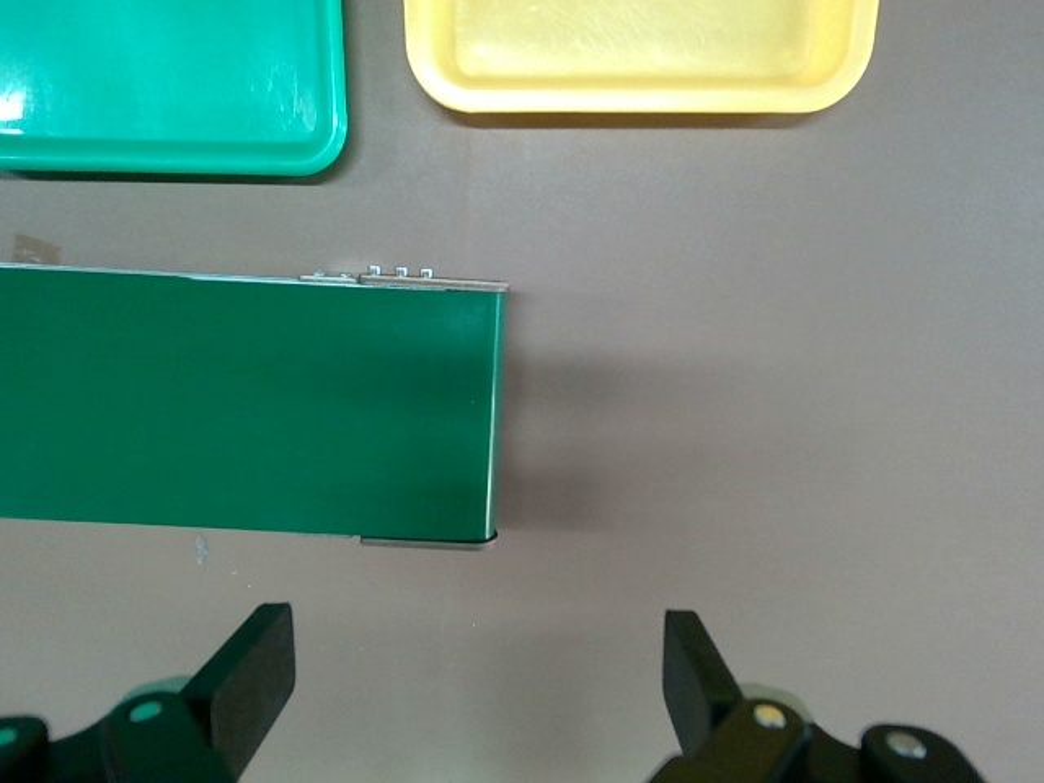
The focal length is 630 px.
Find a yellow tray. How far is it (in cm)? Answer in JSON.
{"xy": [483, 56], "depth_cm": 37.7}
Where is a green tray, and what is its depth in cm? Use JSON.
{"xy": [255, 403], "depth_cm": 35.8}
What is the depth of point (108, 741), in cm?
9.8
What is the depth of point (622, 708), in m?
0.493
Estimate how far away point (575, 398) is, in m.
0.431
